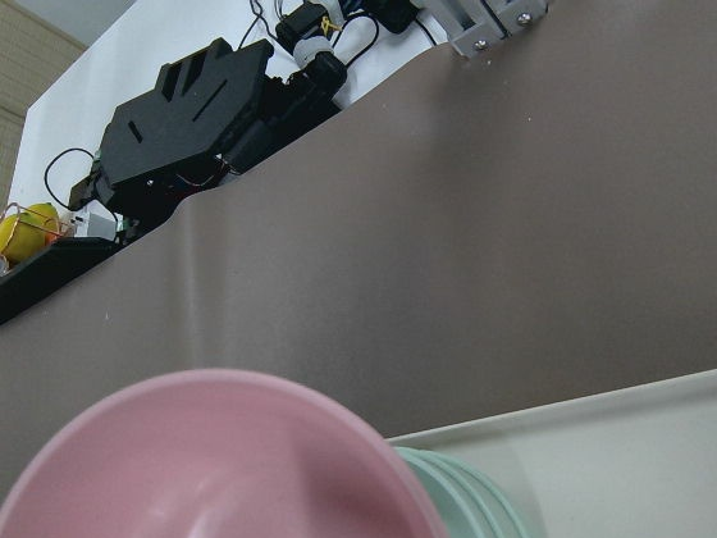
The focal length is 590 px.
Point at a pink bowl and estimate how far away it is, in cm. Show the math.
Location: (211, 492)
Edges: (12, 492), (424, 492)
Size in pixels = 424 - 12 = 412 px
Physical size ≈ 13.5 cm
Depth = focal length · physical size / size in pixels = 590 · 13.5 / 412 = 19.3 cm
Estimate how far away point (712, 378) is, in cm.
27.4
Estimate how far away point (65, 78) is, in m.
1.303
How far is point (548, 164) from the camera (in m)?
0.362
